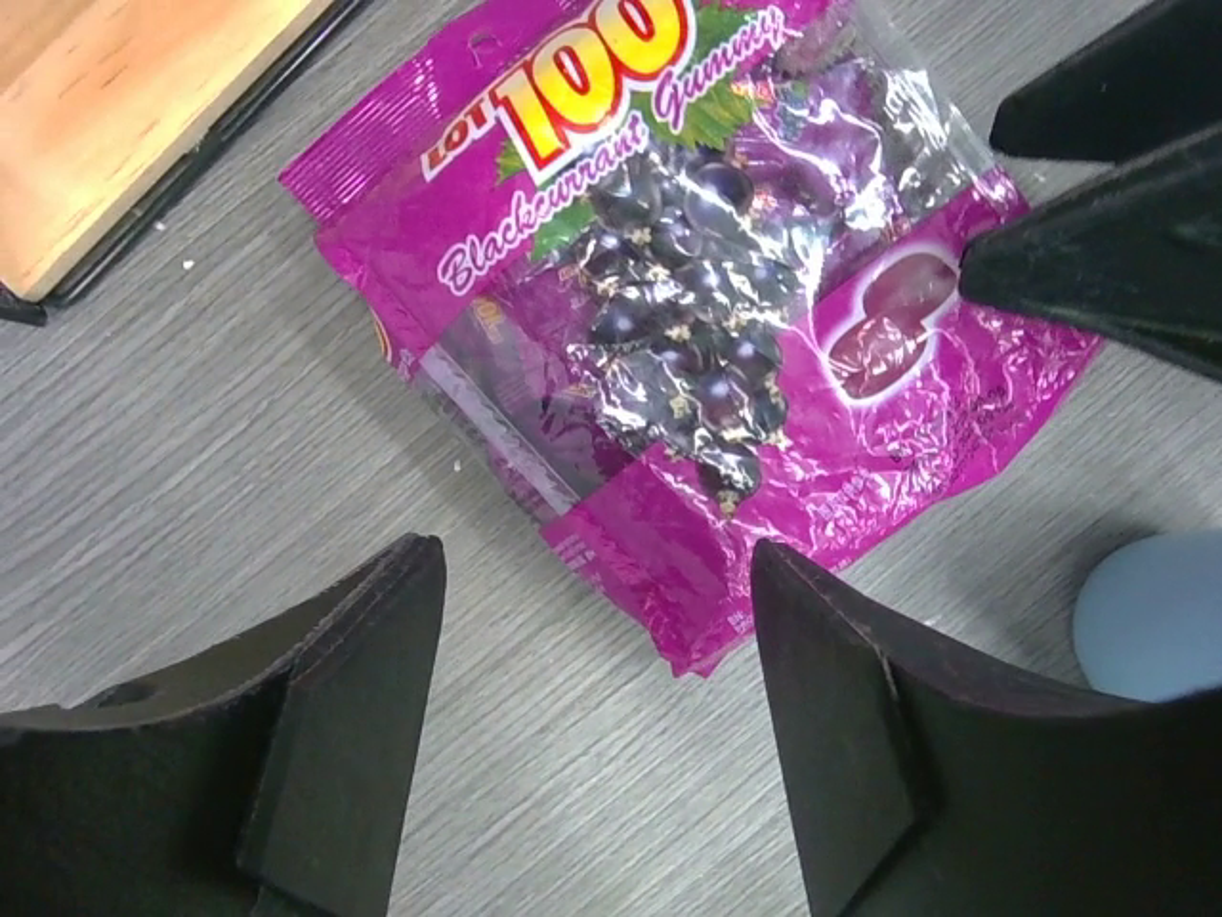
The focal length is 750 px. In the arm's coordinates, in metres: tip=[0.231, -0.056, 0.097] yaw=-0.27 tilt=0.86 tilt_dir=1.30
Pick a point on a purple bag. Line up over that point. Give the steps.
Purple bag: pixel (655, 237)
Going straight down, the gripper lands at: (596, 538)
Error right in the picture ≈ 0.012 m
Error up in the picture ≈ 0.068 m
Picture right, in the arm's axes = (cos(yaw), sin(yaw)) = (cos(-0.27), sin(-0.27)) = (0.964, -0.267)
Picture up, in the arm's axes = (-sin(yaw), cos(yaw)) = (0.267, 0.964)
Move = error right × picture right + error up × picture up = 0.012 × (0.964, -0.267) + 0.068 × (0.267, 0.964) = (0.030, 0.062) m
Target = tip + move = (0.231, -0.056) + (0.030, 0.062) = (0.261, 0.006) m
Distance to move = √(0.030² + 0.062²) = 0.069 m
Lined up before moving (within 0.02 m)? 0.069 ≥ 0.02, so no
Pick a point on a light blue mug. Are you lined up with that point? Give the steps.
Light blue mug: pixel (1148, 616)
Going straight down, the gripper lands at: (596, 538)
Error right in the picture ≈ 0.155 m
Error up in the picture ≈ -0.025 m
Picture right, in the arm's axes = (cos(yaw), sin(yaw)) = (cos(-0.27), sin(-0.27)) = (0.964, -0.267)
Picture up, in the arm's axes = (-sin(yaw), cos(yaw)) = (0.267, 0.964)
Move = error right × picture right + error up × picture up = 0.155 × (0.964, -0.267) + (-0.025) × (0.267, 0.964) = (0.143, -0.065) m
Target = tip + move = (0.231, -0.056) + (0.143, -0.065) = (0.374, -0.121) m
Distance to move = √(0.143² + (-0.065)²) = 0.157 m
Lined up (within 0.02 m)? 0.157 ≥ 0.02, so no
